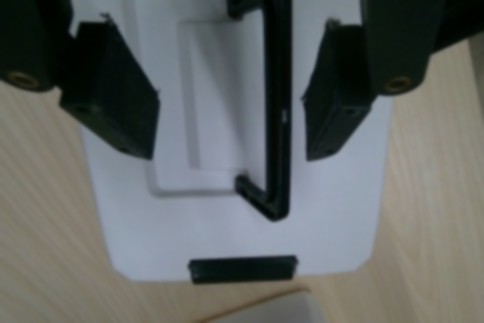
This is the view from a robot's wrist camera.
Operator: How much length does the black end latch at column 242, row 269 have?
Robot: Roughly 69 millimetres.
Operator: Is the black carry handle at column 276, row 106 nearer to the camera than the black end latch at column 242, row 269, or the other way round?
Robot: The black carry handle is in front.
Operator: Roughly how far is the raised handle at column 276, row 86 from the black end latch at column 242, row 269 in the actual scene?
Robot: My estimate is 126 millimetres.
